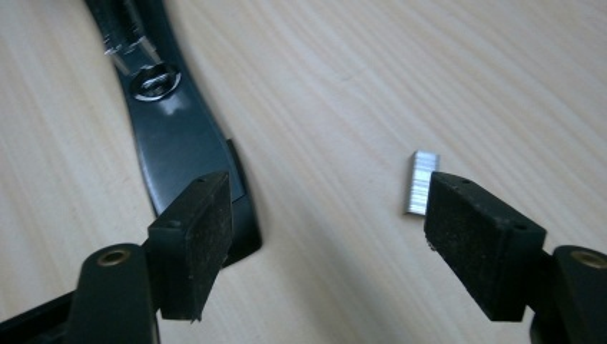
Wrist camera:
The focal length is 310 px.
### Please verify whether the lens is less than 13 inches from the pale wooden table at [344, 92].
yes

### does the point at [278, 119] exceed 3 inches in distance from the camera
yes

### Distance of the point at [357, 116] from the lens? Give it in inches.
7.3

### I want to know how far the point at [402, 303] is from the camera. Give it in inches.
6.0

### Does the point at [209, 118] sit beyond the 4 inches mark from the camera?
yes

### How far do you reckon the pale wooden table at [344, 92] is from the point at [601, 98]? Give it in inches.
6.1

